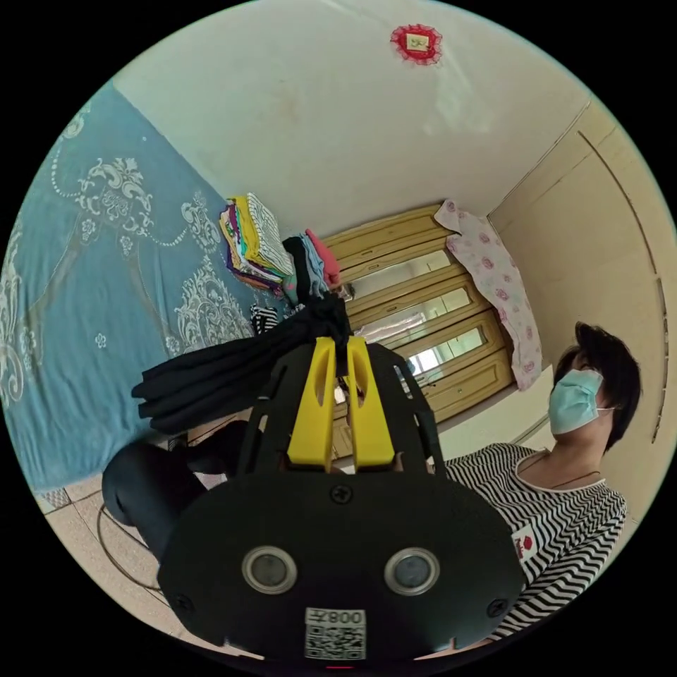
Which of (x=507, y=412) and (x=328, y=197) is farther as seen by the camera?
(x=507, y=412)

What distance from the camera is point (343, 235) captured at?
2.204m

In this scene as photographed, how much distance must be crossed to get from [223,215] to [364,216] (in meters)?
1.662

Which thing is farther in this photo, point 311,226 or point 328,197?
point 311,226

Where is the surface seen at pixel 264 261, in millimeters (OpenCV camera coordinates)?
(-435, -472, 1039)

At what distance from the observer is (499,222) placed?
2.403 m

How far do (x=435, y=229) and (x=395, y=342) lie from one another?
151.6 cm

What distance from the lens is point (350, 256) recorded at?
2.170 metres

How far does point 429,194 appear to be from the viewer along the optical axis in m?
1.909

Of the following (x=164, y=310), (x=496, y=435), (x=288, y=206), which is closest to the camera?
(x=164, y=310)

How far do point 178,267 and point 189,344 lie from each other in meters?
0.322

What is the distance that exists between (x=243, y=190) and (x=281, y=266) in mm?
767

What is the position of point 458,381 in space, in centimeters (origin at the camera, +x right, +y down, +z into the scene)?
(140.6, 43.9, 211.4)

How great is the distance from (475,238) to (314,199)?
2026 mm

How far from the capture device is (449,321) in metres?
2.119

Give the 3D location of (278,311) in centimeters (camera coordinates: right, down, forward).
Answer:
(-51.9, -27.8, 161.4)

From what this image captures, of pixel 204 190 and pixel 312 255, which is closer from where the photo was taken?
pixel 204 190

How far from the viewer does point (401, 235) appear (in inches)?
83.33

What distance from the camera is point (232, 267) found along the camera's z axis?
1005mm

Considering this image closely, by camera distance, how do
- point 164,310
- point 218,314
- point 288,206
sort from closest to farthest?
1. point 164,310
2. point 218,314
3. point 288,206

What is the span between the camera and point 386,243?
213.1cm

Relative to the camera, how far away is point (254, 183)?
111.6 centimetres

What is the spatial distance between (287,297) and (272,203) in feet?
2.828
